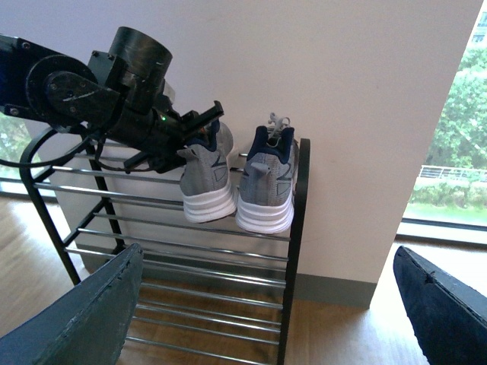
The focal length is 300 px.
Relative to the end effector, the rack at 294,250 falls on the right.
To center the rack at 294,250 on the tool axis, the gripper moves 3.0 in right and 10.9 in down.
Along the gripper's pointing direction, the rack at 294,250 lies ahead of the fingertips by 12.2 in.
